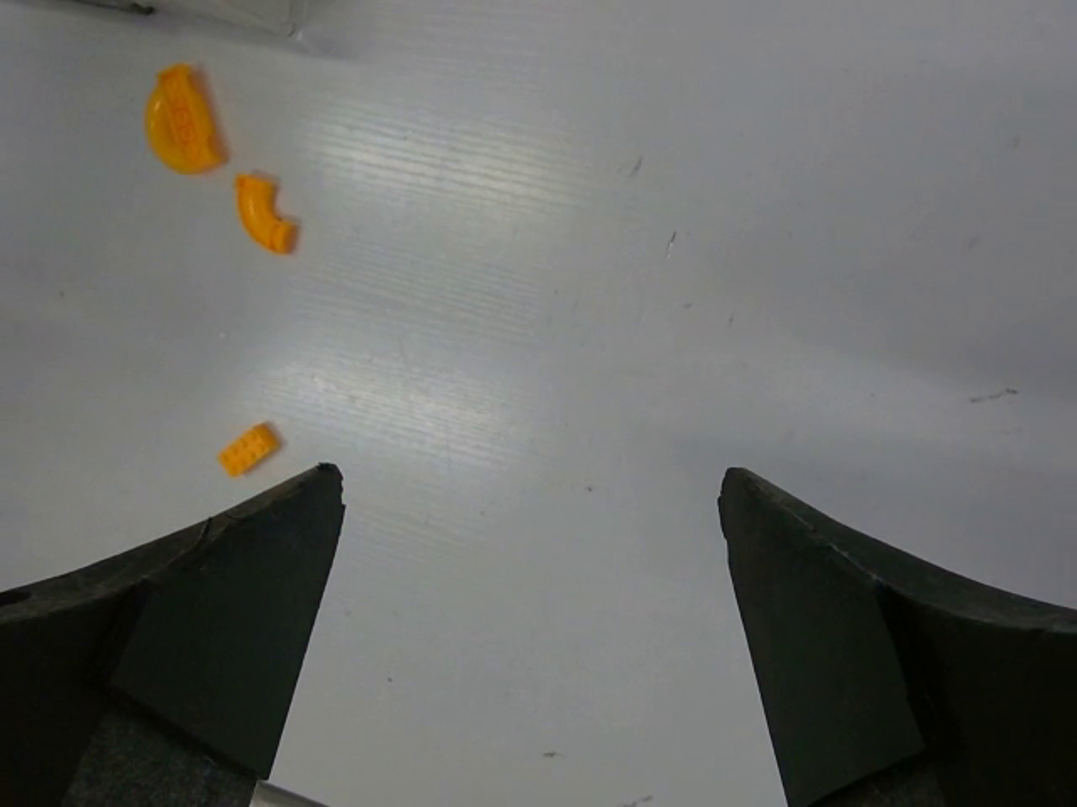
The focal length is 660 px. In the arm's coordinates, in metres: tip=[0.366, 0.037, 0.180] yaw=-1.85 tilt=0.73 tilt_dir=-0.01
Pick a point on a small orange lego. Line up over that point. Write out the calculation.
Small orange lego: at (259, 441)
Where the gripper would land: (627, 376)
Gap right in the image ~ -0.197 m
Gap up in the image ~ -0.041 m
Image right, in the arm's axes = (cos(yaw), sin(yaw)) = (cos(-1.85), sin(-1.85)) = (-0.276, -0.961)
Image up, in the arm's axes = (-sin(yaw), cos(yaw)) = (0.961, -0.276)
Move = gap right * image right + gap up * image up = -0.197 * (-0.276, -0.961) + (-0.041) * (0.961, -0.276) = (0.015, 0.201) m
Goal = tip + move = (0.366, 0.037) + (0.015, 0.201) = (0.381, 0.238) m
Length of the move = sqrt(0.015**2 + 0.201**2) = 0.202 m
Already lined up (within 0.02 m)? 0.202 >= 0.02, so no
